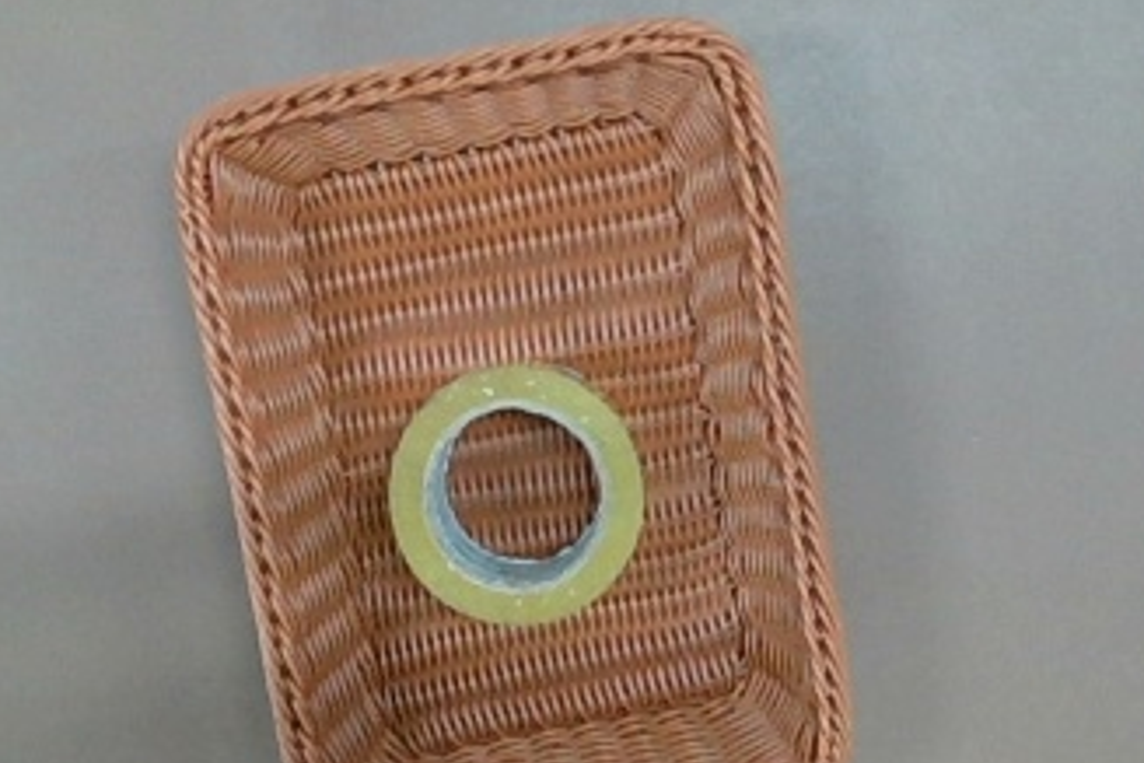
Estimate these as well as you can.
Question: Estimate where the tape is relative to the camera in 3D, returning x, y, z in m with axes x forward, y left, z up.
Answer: (0.581, 0.076, -0.028)

